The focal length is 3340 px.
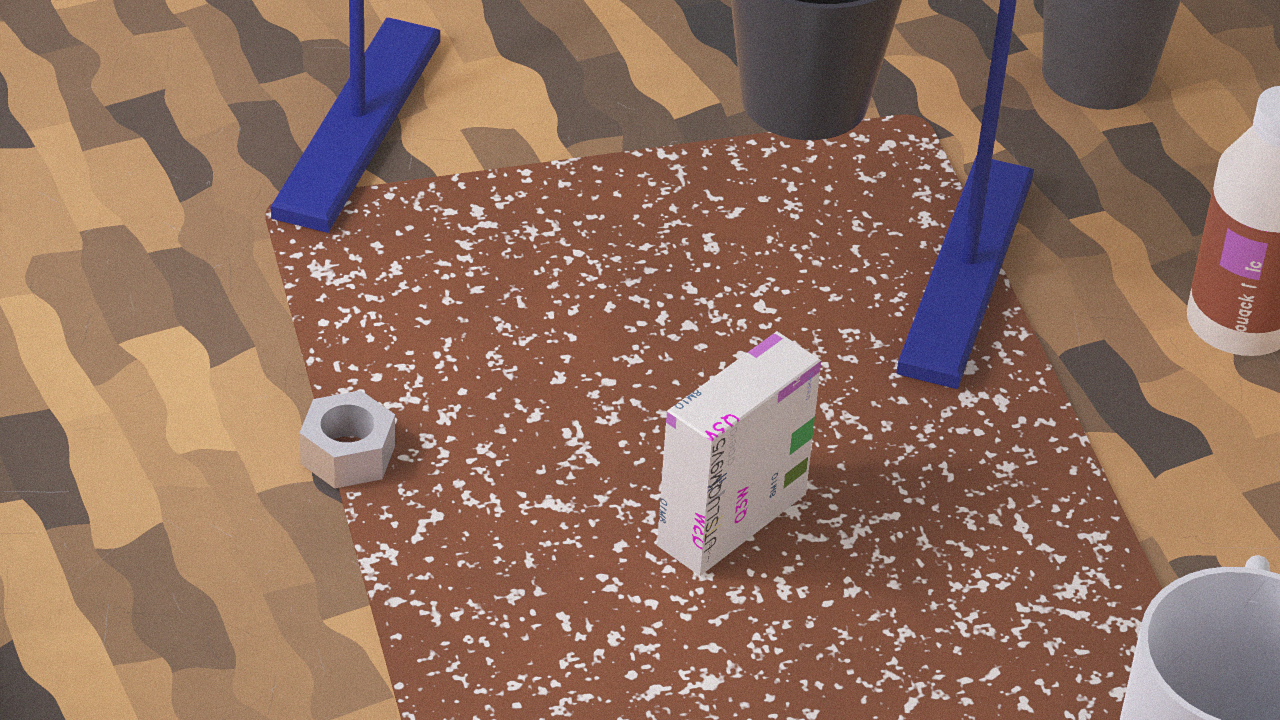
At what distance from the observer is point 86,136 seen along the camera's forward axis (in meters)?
1.68

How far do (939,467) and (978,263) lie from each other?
13.1cm

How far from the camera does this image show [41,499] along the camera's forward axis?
150.0 centimetres

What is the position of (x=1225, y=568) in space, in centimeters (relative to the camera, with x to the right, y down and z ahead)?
(23.8, 8.5, 136.0)

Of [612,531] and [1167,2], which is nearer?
[612,531]

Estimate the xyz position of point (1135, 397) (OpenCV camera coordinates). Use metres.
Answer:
(0.234, 0.018, 1.581)

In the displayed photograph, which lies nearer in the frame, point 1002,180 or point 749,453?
point 749,453

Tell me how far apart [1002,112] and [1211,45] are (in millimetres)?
132

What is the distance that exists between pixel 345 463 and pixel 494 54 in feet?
1.06

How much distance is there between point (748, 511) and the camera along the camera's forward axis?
1.49m

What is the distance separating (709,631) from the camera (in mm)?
1459

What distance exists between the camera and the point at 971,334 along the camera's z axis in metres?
1.59

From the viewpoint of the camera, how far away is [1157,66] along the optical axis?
5.696 feet

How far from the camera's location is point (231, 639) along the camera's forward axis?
144.6cm

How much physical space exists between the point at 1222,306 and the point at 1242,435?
0.07 m

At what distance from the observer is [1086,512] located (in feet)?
5.00

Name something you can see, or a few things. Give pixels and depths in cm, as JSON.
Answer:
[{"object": "nut", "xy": [342, 423], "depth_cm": 152.9}, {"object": "mug", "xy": [1210, 648], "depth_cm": 139.1}]

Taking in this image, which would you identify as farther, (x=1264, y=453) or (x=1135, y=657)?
(x=1264, y=453)
